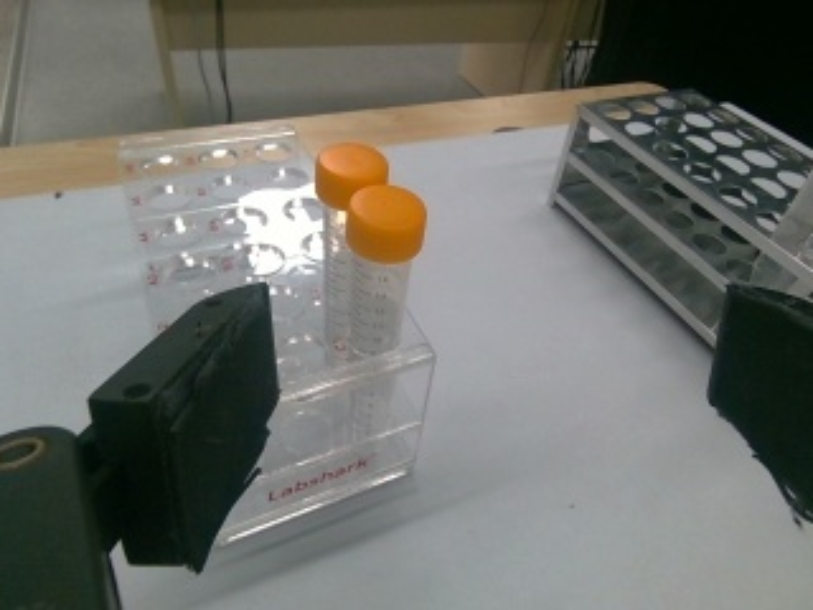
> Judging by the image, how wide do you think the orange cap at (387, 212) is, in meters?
That'd be about 0.020 meters.
